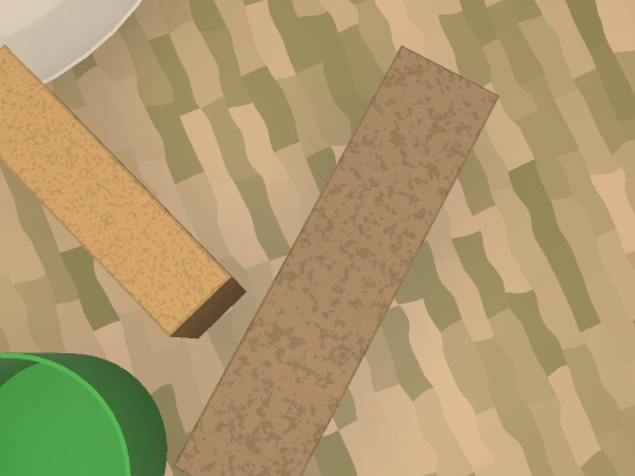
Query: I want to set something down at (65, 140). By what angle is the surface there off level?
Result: Roughly 0 degrees.
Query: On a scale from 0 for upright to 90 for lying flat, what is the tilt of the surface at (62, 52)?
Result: Roughly 61 degrees.
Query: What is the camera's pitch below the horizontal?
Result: Roughly 82 degrees.
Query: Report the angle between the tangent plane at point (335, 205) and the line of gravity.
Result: Roughly 90 degrees.
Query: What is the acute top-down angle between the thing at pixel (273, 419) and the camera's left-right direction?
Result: Roughly 62 degrees.
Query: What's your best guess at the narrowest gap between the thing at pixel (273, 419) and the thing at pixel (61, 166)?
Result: Roughly 0.011 m.
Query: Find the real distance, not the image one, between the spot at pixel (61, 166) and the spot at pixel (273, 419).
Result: Roughly 0.096 m.
